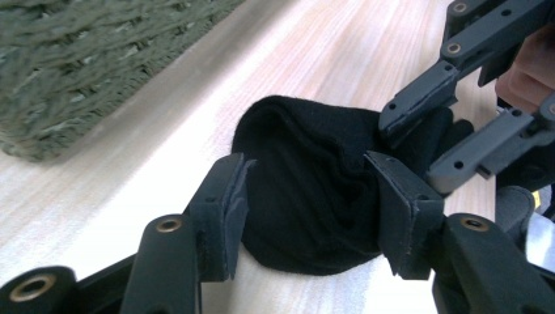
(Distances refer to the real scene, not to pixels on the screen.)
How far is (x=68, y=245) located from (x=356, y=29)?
21.7cm

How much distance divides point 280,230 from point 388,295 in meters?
0.07

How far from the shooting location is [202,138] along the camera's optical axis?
13.4cm

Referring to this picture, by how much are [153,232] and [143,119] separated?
0.08m

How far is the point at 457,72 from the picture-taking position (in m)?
0.11

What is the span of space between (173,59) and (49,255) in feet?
0.33

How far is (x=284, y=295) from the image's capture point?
11.2 centimetres

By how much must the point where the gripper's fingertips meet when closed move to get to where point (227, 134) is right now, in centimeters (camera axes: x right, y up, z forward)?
(-3.4, 1.9, 2.5)

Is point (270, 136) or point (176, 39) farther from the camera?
point (176, 39)

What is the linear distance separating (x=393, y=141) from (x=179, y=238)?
0.261 ft

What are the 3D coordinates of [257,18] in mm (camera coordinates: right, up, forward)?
(-14, 91, 185)

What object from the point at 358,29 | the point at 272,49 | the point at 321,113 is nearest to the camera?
the point at 321,113

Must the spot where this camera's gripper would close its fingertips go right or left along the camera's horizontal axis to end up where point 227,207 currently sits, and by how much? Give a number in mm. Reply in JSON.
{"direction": "left", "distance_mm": 22}

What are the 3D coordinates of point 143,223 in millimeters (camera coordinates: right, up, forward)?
(-52, -26, 109)

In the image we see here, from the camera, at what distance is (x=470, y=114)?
0.680 feet

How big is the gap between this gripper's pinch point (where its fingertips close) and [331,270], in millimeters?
41

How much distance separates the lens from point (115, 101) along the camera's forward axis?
0.12 metres

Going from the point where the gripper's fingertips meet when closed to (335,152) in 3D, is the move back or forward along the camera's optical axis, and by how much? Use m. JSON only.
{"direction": "back", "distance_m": 0.022}

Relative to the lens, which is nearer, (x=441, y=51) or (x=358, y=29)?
(x=441, y=51)

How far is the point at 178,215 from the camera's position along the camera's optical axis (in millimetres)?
69

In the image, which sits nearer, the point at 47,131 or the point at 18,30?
the point at 18,30

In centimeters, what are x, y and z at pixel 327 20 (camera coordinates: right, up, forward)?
(3.7, 10.1, 20.9)

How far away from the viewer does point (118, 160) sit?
4.61 inches

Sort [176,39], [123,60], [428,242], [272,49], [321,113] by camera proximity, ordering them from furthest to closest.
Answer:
[272,49] → [176,39] → [123,60] → [321,113] → [428,242]

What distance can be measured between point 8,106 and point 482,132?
0.15 metres

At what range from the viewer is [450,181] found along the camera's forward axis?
10.2 cm

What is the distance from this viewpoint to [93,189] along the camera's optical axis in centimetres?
10.9
